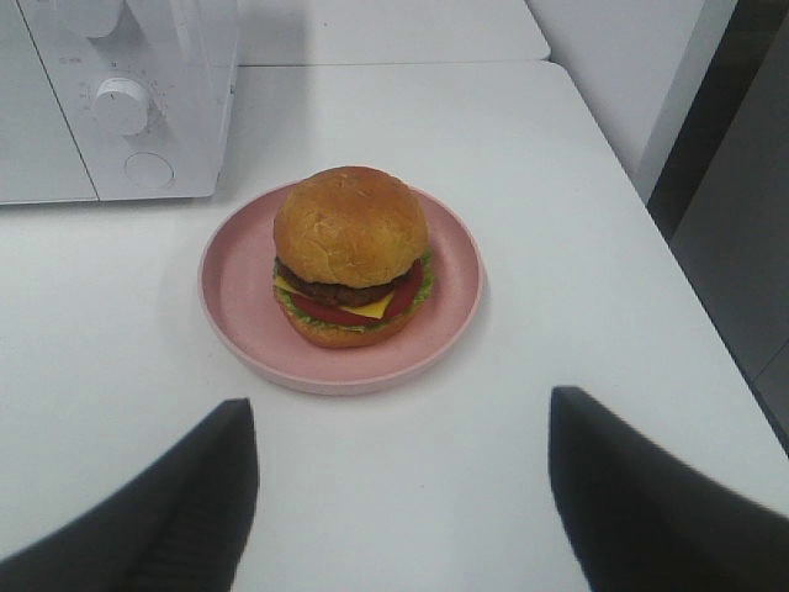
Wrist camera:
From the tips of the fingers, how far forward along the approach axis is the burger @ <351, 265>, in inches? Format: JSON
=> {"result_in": 10.0}
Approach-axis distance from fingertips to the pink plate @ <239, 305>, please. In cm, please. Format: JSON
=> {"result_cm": 30.7}
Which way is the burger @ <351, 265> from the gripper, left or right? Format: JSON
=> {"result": "left"}
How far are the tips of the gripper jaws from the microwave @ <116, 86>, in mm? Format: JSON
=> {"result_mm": 389}
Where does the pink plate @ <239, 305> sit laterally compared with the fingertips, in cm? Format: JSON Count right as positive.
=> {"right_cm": -10.5}
